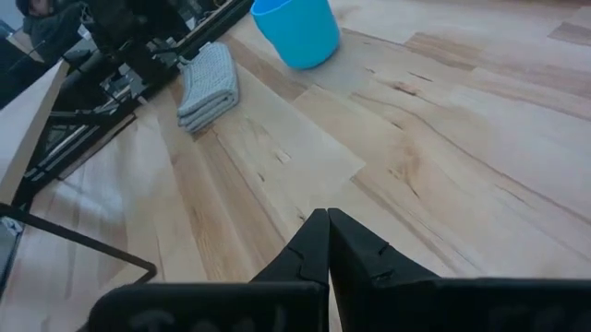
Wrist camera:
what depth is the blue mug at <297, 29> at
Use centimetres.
34.2 cm.

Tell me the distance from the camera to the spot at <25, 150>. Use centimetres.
28.1 cm.

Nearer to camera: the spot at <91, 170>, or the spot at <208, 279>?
The spot at <208, 279>.

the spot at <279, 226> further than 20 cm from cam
Yes.

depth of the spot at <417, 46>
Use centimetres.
31.9 cm.

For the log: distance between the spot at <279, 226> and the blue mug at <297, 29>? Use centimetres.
22.4 cm.

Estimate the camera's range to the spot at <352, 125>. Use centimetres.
29.8 cm.

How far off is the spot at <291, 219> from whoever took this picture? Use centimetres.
26.7 cm.

